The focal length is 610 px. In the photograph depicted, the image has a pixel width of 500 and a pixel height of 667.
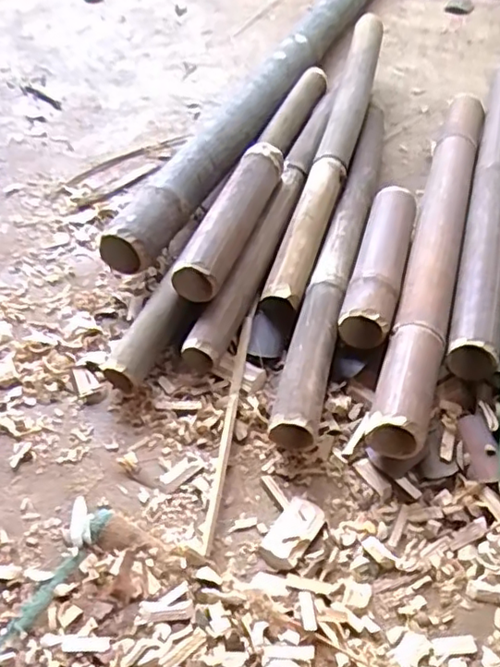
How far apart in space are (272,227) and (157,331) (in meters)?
0.206

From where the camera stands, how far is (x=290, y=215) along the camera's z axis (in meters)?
0.795

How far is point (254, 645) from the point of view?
1.610 ft

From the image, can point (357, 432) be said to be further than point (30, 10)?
No

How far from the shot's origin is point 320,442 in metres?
0.617

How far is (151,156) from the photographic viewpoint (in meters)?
0.952

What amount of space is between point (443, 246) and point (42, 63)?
2.694 feet

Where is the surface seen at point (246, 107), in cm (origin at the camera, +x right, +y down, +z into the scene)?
(-0.5, -32.8, 90.7)

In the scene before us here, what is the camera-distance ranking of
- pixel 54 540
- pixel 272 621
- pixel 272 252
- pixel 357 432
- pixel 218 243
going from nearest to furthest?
pixel 272 621 < pixel 54 540 < pixel 357 432 < pixel 218 243 < pixel 272 252

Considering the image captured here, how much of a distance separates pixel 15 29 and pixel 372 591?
1.171m

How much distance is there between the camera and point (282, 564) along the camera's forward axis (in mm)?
540

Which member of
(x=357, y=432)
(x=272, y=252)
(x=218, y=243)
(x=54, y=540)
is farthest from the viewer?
(x=272, y=252)

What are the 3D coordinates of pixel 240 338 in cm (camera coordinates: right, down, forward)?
(-1.0, 0.6, 69.8)

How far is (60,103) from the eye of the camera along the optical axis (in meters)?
1.037

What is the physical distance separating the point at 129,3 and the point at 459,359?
3.444 ft

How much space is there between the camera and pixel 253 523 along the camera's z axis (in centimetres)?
57.1

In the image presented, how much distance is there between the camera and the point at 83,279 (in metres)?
0.782

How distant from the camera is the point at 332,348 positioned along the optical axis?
66.2 centimetres

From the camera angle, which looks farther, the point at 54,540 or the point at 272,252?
the point at 272,252

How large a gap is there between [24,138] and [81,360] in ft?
1.506

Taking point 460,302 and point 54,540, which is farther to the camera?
point 460,302

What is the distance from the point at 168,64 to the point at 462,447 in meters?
0.881

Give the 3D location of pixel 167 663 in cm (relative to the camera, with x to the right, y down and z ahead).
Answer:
(-6.8, 27.1, 48.6)
